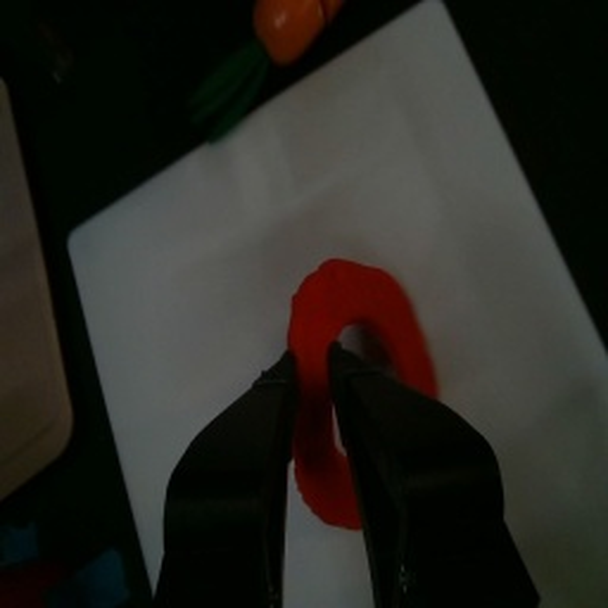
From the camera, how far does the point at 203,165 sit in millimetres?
226

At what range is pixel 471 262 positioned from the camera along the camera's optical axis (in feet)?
0.681

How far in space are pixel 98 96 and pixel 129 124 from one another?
26 millimetres

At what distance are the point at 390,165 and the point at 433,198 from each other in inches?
1.11

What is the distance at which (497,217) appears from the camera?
0.207 meters

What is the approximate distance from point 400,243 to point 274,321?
0.261 ft

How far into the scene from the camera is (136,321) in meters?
0.226

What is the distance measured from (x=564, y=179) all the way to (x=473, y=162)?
5.0 centimetres

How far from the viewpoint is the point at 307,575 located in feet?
0.681

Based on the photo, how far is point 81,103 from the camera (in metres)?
0.237

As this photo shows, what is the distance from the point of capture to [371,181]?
0.215 m

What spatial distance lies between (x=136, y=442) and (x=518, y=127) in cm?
26.2

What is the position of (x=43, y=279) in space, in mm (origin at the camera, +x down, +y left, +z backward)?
(-13, 163, -230)

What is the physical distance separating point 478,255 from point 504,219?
21 mm

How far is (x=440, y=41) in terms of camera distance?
21.5 cm

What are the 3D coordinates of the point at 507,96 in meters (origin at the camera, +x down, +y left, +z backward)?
(-0.091, -0.116, -0.211)

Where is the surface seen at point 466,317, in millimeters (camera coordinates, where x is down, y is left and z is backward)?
(4, -90, -206)

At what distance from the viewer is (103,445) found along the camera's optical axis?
0.221 meters
